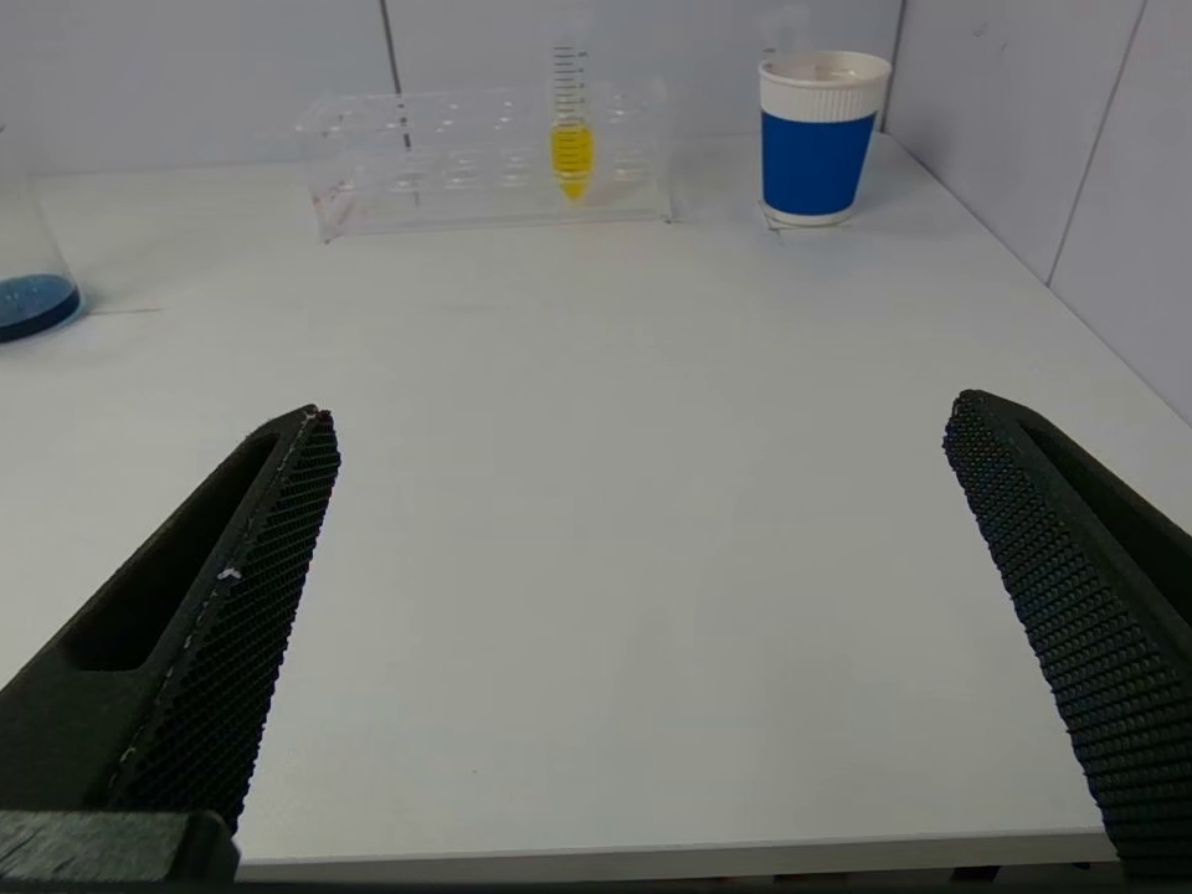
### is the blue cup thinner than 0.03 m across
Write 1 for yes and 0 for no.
0

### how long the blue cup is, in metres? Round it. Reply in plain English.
Maybe 0.11 m.

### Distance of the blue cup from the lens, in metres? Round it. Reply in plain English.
Depth: 0.46 m.

